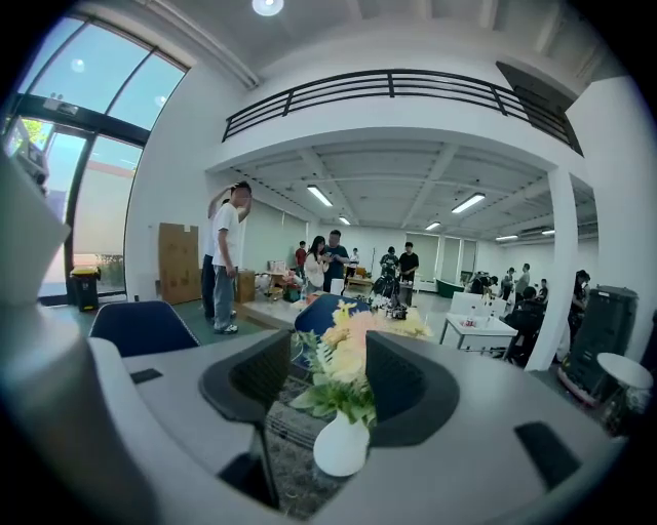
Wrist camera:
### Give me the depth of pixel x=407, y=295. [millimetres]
Roughly 3907 mm

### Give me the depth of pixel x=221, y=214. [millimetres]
Roughly 1370 mm

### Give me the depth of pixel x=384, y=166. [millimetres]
Roughly 2363 mm

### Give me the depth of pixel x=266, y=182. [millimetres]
Roughly 3501 mm

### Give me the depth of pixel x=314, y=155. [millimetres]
Roughly 2223 mm

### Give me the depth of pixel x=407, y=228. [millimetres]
Roughly 5345 mm

